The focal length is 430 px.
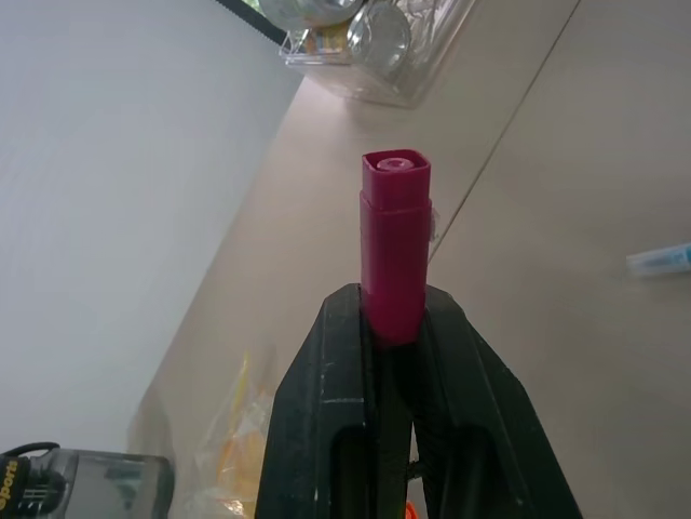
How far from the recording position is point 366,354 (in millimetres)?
67

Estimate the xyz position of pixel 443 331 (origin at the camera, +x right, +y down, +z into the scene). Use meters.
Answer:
(0.016, 0.011, 0.071)

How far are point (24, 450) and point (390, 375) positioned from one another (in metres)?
0.510

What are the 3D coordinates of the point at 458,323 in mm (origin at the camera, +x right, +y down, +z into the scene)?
(19, 10, 73)

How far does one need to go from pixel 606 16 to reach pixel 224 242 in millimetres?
558

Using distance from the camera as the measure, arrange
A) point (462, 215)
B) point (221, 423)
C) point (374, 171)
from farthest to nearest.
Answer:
1. point (221, 423)
2. point (462, 215)
3. point (374, 171)

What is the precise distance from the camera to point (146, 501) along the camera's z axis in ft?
1.436

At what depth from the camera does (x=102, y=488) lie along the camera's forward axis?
0.419 metres

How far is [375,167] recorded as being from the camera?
0.219 ft

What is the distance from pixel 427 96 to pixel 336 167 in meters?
0.117

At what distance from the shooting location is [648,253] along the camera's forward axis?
7.06 inches

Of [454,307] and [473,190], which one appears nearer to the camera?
[454,307]

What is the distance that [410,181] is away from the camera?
64mm

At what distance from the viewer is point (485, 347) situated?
0.069m

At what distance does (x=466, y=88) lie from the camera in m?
0.319

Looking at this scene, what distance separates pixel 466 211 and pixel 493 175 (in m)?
0.027

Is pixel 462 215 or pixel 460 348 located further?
pixel 462 215

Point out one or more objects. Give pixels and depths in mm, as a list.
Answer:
- pink-ended pen (396, 231): 66 mm
